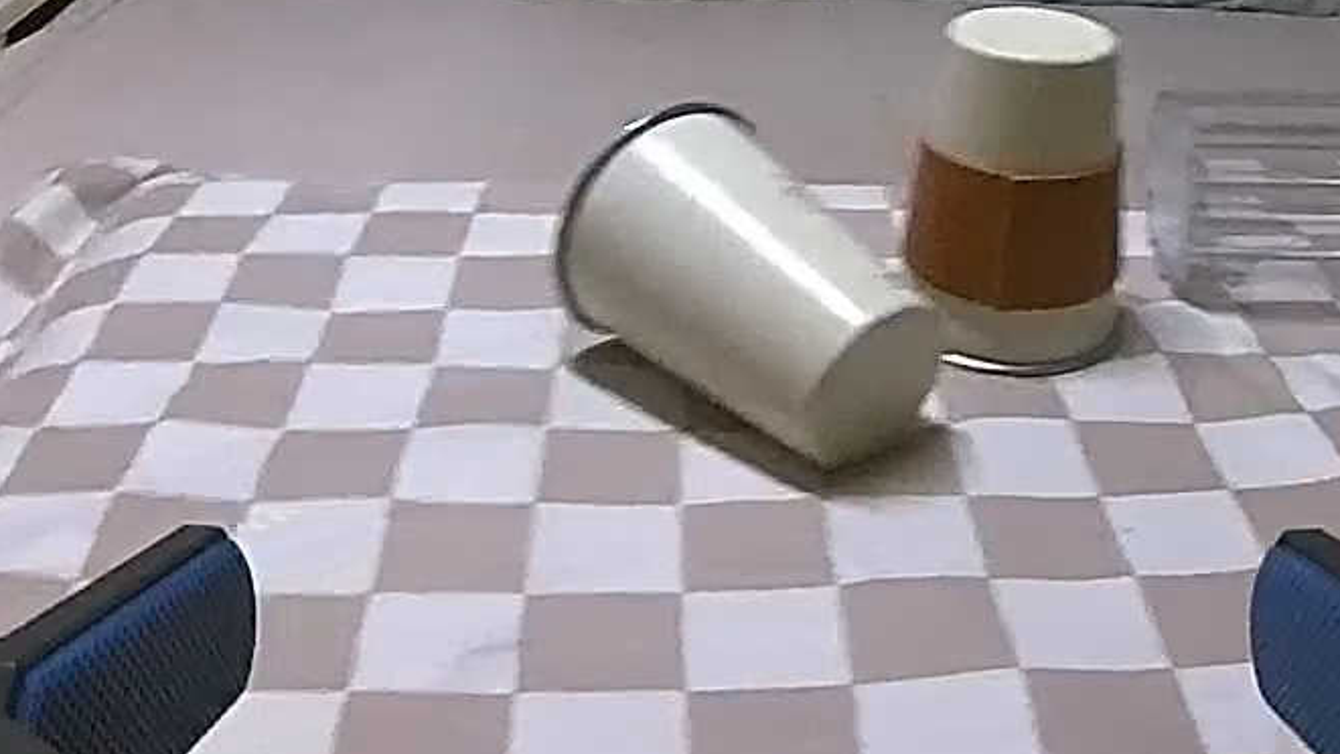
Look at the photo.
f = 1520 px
For my lab report, what is the width of the white cup at <694, 250>? About 66 millimeters, judging by the image.
In this picture, how far from the camera is the tan cup at <1010, 232>? Depth: 477 millimeters.
Could you tell me how long the white cup at <694, 250> is in the real world? Looks like 123 millimeters.
At what distance from the camera does the white cup at <694, 250> appear? Maybe 444 millimeters.
Judging from the image, how far is the tan cup at <1010, 232> from the white cup at <694, 250>? They're about 105 millimeters apart.
